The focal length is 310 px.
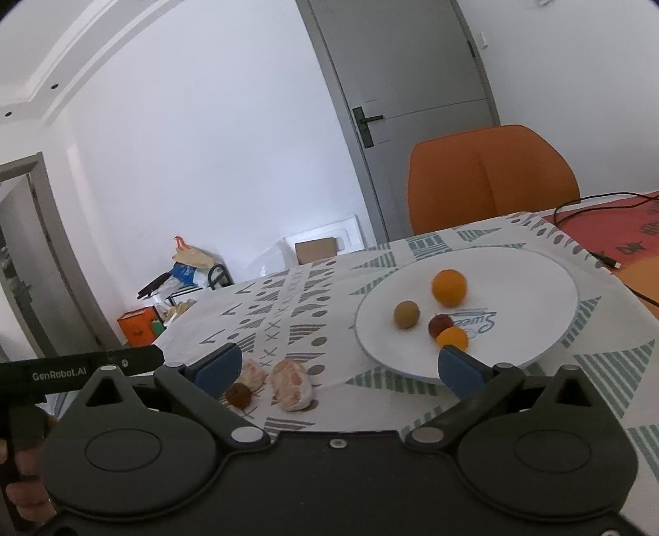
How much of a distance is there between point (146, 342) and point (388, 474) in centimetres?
273.0

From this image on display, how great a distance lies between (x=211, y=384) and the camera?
0.099 meters

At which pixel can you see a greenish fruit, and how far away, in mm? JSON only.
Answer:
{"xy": [407, 313], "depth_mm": 291}

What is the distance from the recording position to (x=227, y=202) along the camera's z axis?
71.85 inches

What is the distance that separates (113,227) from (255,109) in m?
1.532

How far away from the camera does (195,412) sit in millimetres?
61

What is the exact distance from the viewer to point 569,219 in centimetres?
41.0

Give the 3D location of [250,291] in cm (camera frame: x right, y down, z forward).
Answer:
(-16.5, 3.5, 56.0)

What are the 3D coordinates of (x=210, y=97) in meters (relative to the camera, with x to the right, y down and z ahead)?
(-0.793, -1.083, 1.563)

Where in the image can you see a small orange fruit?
(452,337)

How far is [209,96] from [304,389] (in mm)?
1934

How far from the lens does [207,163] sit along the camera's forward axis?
1.737 m

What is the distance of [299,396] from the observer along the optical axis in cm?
24.7

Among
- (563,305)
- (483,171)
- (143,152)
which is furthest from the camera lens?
(143,152)

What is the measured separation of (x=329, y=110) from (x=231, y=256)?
111.4 cm

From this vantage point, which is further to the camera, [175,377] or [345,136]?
[345,136]

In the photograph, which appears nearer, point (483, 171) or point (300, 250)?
point (483, 171)

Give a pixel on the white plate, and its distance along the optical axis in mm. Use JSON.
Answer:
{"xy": [527, 280], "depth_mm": 268}

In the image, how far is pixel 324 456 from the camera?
0.051 m

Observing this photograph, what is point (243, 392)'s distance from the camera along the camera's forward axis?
0.873ft
